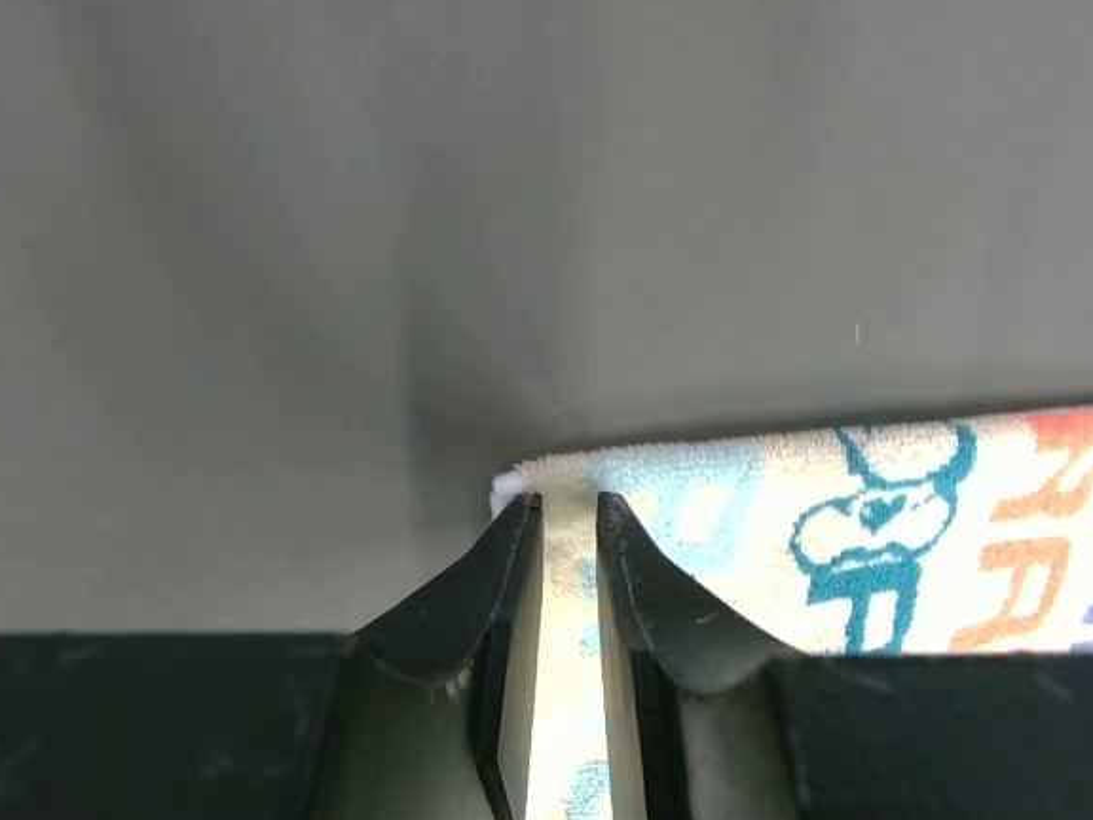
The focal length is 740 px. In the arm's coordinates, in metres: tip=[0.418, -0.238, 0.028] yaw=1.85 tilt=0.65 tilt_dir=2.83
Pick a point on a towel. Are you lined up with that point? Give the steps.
Towel: pixel (997, 530)
Going straight down, the gripper lands at: (562, 507)
Offset right in the picture ≈ 0.129 m
Offset up in the picture ≈ -0.032 m
Picture right, in the arm's axes = (cos(yaw), sin(yaw)) = (cos(1.85), sin(1.85)) = (-0.276, 0.961)
Picture up, in the arm's axes = (-sin(yaw), cos(yaw)) = (-0.961, -0.276)
Move = offset right * picture right + offset up * picture up = 0.129 * (-0.276, 0.961) + (-0.032) * (-0.961, -0.276) = (-0.005, 0.133) m
Target = tip + move = (0.418, -0.238) + (-0.005, 0.133) = (0.413, -0.105) m
Distance to move = sqrt((-0.005)^2 + 0.133^2) = 0.133 m
Lined up (within 0.02 m)? 0.133 >= 0.02, so no
